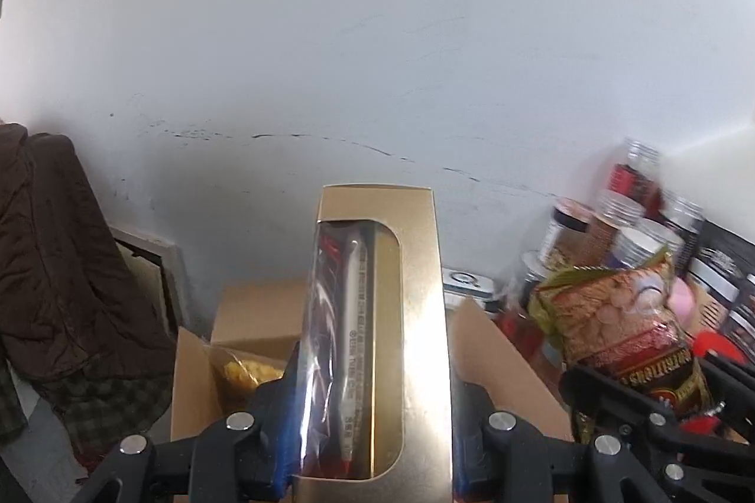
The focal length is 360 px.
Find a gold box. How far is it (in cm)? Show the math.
Location: (379, 310)
Endpoints: (300, 362), (448, 362)
Size in the image = 448 − 300 = 148 px
True size ≈ 3.6 cm
Distance = focal length × true size / size in the image = 360 × 3.6 / 148 = 8.8 cm
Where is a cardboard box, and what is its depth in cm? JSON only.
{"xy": [265, 307], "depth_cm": 39.6}
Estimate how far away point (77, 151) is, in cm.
72.1
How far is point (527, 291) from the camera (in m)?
0.408
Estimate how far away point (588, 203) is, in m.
0.440
